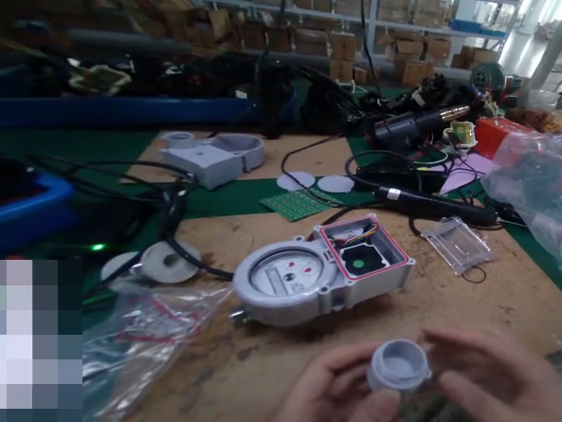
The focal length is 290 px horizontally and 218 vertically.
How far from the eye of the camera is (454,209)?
0.389 m

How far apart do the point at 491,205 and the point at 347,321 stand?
0.354 meters

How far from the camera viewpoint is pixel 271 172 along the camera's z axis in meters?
0.614

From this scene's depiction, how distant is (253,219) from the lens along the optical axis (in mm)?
489

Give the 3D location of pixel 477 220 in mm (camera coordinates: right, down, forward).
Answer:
(288, 24, 386)

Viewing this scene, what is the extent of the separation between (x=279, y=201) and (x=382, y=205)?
0.560 feet

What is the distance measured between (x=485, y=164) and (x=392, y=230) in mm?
349

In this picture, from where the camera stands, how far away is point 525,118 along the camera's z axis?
611 millimetres

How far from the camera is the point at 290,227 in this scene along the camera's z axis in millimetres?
464

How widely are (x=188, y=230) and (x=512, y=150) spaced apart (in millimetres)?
561

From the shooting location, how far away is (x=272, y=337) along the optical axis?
33.4cm

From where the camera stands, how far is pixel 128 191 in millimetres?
558

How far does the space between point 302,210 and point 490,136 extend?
51.2cm

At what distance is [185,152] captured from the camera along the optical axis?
0.579 metres

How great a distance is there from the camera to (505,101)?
0.814 meters

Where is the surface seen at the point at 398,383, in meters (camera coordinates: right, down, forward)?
(0.068, 0.138, 0.176)

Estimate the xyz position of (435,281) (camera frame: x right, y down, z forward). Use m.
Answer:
(0.182, 0.120, 0.336)
